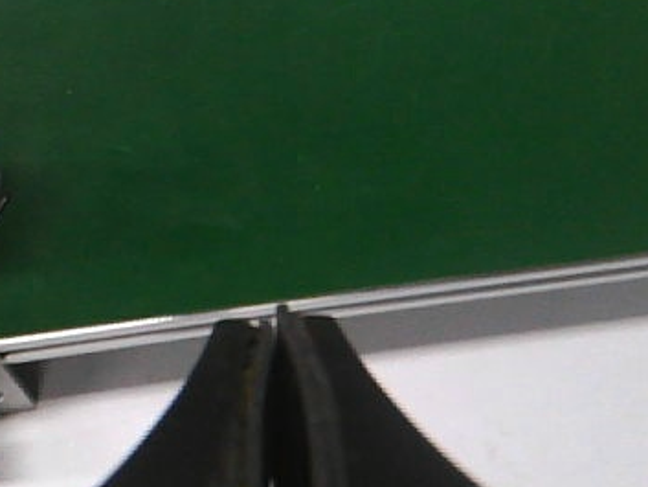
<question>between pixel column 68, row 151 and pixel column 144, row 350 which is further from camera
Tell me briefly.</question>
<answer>Pixel column 144, row 350 lies farther out.</answer>
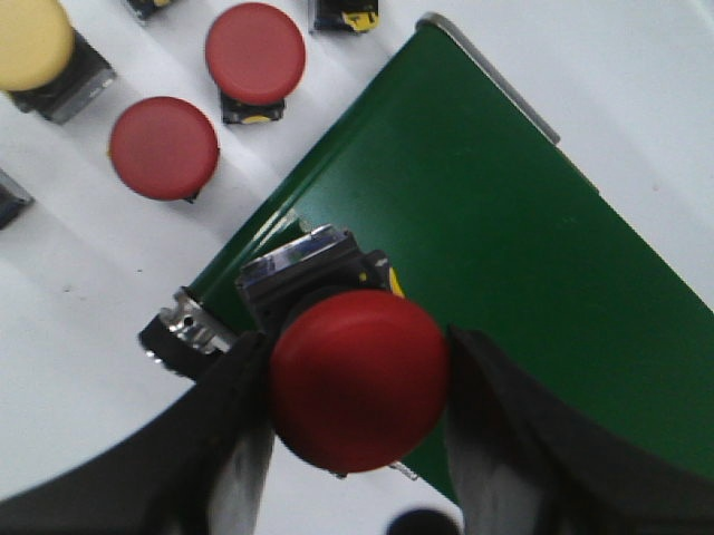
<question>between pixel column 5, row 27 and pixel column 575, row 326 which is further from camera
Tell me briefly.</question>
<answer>Pixel column 575, row 326 lies farther out.</answer>
